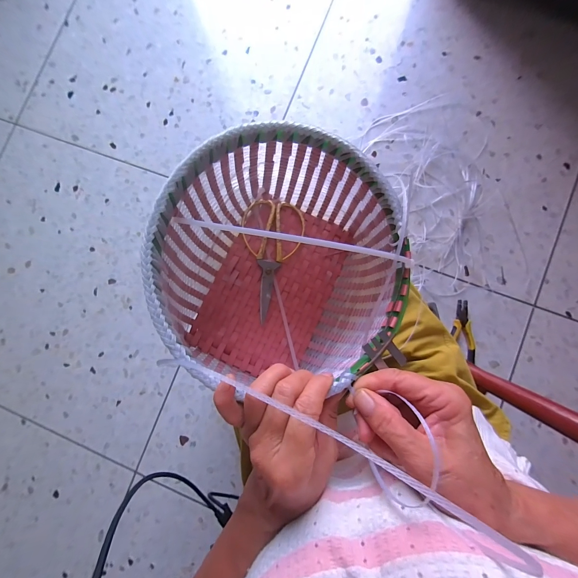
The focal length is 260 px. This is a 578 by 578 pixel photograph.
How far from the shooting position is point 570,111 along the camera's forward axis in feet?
2.653

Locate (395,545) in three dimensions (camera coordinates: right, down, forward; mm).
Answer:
(65, 157, 158)

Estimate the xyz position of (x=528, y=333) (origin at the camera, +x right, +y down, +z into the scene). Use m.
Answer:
(0.692, 0.129, 0.749)

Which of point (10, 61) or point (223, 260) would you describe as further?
point (10, 61)

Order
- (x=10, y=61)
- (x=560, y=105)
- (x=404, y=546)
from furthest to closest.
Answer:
(x=10, y=61) > (x=560, y=105) > (x=404, y=546)

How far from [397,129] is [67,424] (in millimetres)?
1408

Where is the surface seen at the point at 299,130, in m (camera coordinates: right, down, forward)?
(0.010, -0.142, 0.232)

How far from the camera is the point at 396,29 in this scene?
874mm

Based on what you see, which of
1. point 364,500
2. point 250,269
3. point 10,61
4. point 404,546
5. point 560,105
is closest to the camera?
point 404,546

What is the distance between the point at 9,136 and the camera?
0.919 meters

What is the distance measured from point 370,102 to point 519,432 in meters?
1.089

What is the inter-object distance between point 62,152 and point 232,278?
98.2 centimetres

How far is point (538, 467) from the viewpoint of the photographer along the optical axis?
724 mm

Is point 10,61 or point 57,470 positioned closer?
point 57,470

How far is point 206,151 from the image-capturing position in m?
0.226

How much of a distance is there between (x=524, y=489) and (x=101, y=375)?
1003 millimetres

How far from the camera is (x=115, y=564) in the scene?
2.536ft

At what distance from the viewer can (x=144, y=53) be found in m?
0.923

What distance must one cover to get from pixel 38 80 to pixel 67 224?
0.555 metres

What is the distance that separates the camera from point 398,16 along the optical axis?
878 mm

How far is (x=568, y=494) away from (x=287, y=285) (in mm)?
987

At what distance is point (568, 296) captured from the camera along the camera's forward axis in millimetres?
747

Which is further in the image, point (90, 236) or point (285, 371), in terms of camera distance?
point (90, 236)
